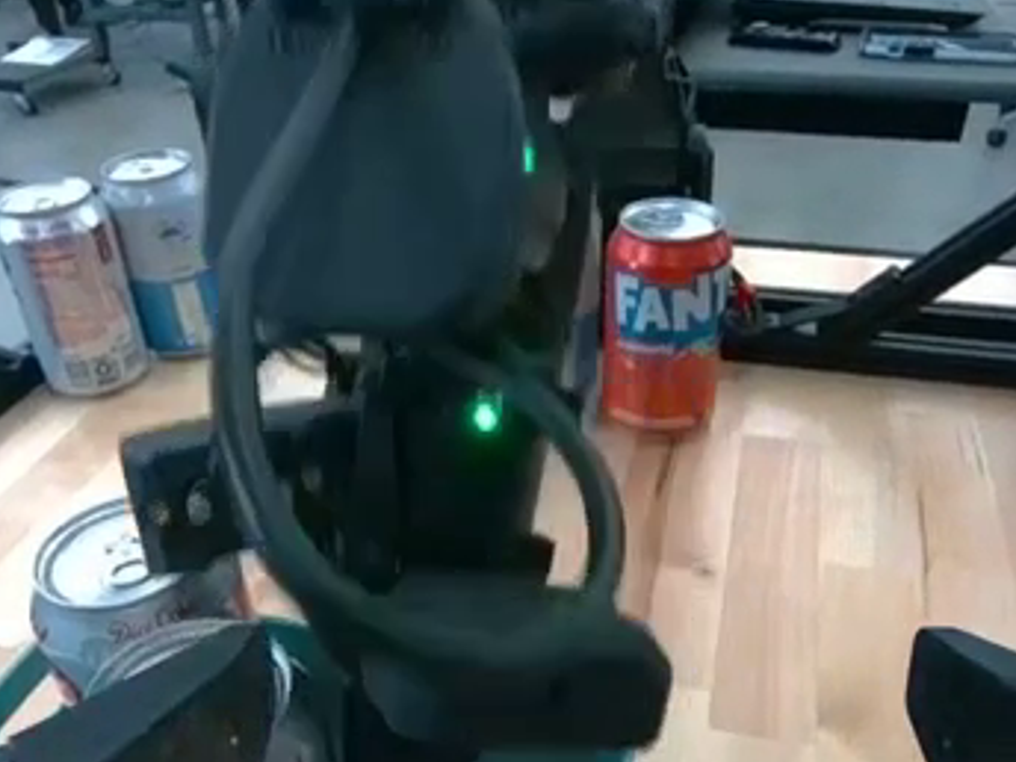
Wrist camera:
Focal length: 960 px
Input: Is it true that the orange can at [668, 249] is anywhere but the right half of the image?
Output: no
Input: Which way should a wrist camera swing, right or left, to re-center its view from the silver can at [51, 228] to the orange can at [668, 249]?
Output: right
